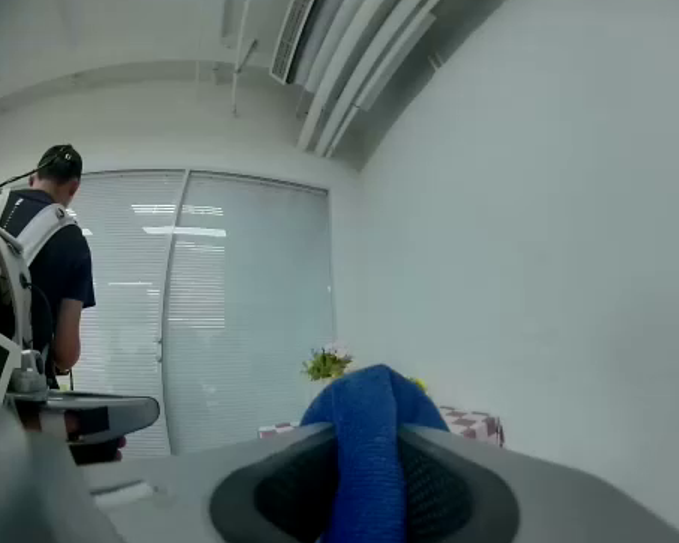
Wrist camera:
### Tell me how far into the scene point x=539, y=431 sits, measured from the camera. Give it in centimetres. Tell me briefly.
About 46.1 centimeters from the camera.

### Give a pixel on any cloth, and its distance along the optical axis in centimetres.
x=365, y=498, 6.0 centimeters

